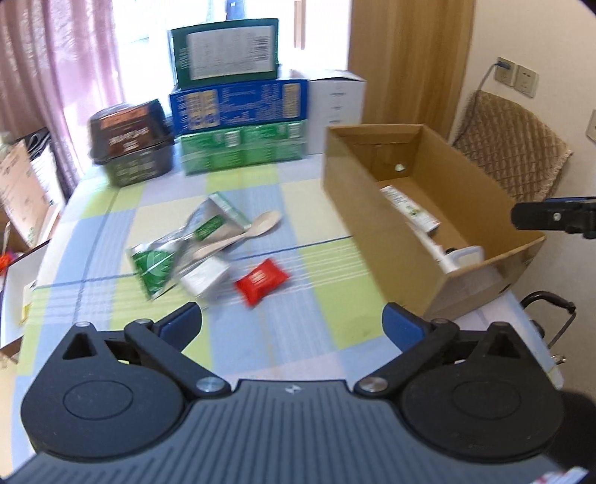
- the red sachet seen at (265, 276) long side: 6.0 cm
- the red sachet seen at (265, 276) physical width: 3.7 cm
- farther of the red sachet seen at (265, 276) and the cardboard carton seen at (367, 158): the cardboard carton
